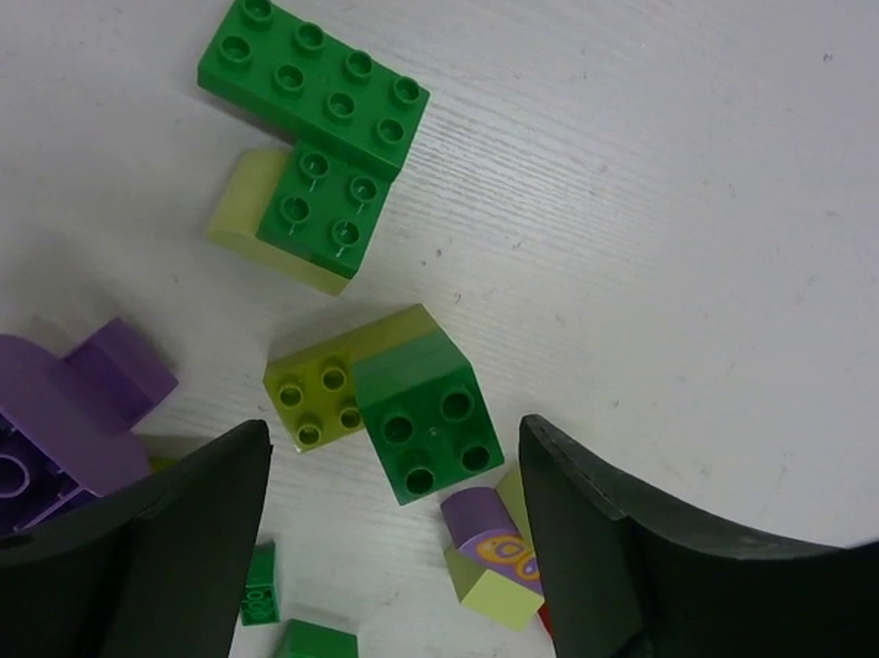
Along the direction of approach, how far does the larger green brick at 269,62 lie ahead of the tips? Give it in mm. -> 90 millimetres.
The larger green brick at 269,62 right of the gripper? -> Nope.
